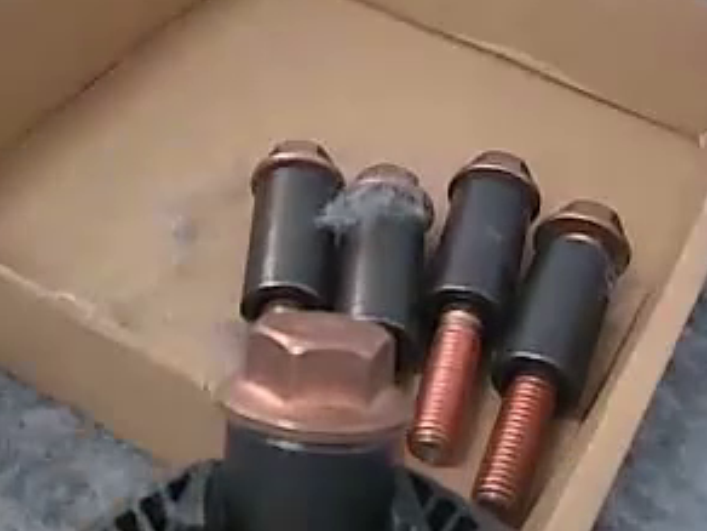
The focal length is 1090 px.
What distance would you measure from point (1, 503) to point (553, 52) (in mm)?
171

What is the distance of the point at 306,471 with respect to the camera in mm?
102

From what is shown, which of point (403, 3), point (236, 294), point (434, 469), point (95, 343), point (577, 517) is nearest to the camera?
point (577, 517)

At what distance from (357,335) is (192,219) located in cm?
14.0

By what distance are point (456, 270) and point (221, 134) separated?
0.073m

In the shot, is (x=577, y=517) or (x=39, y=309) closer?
(x=577, y=517)

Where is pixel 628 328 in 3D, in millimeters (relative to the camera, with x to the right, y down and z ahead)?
(57, 13, 226)

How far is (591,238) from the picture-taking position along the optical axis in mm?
221

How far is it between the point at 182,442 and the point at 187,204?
0.069 m

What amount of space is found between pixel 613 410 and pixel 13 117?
0.144 metres

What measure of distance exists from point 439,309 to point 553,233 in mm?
30

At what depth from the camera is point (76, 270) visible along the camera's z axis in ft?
0.737

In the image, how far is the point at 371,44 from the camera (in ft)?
0.935

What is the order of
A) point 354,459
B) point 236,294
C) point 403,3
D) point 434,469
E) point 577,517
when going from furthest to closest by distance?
point 403,3, point 236,294, point 434,469, point 577,517, point 354,459

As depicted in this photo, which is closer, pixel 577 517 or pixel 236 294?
pixel 577 517

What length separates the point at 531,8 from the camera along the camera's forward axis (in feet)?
0.894

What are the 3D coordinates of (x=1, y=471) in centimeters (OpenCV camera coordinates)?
(-6.2, 3.6, 19.3)

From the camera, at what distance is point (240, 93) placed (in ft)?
0.873

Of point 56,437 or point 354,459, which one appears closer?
point 354,459

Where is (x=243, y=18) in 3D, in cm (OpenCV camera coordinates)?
(-2.9, -6.5, 28.5)

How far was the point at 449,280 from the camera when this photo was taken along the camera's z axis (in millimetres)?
213

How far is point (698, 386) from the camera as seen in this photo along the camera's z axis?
0.222m

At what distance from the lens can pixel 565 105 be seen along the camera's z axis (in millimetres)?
277
